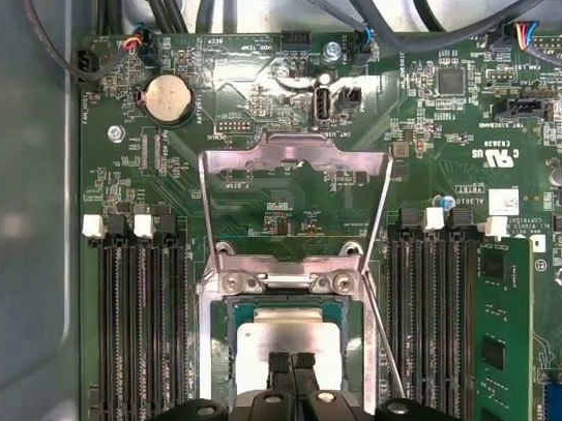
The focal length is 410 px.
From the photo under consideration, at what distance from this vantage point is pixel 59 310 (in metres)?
0.16

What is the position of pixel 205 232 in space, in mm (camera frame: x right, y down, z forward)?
(-33, 9, 176)

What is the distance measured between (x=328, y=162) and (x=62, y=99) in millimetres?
115

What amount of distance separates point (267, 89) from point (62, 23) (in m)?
0.09

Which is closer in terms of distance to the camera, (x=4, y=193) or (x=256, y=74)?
(x=4, y=193)

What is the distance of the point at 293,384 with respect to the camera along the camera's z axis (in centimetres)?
13.0

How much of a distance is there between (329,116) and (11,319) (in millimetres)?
136

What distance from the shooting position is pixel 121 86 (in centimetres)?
17.8

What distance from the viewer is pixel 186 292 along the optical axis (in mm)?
175

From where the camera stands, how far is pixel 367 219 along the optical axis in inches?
7.03

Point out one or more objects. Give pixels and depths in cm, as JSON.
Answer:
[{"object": "coin battery", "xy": [169, 99], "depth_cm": 17.2}]

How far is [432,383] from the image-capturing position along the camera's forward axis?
0.18 m

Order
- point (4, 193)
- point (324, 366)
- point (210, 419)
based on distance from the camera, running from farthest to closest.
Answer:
point (324, 366), point (4, 193), point (210, 419)

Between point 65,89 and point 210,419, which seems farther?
point 65,89

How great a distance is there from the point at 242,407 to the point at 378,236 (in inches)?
3.76

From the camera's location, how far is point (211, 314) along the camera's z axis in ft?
0.57

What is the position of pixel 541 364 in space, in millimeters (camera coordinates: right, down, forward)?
(113, 67, 180)

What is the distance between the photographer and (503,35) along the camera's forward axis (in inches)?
6.73
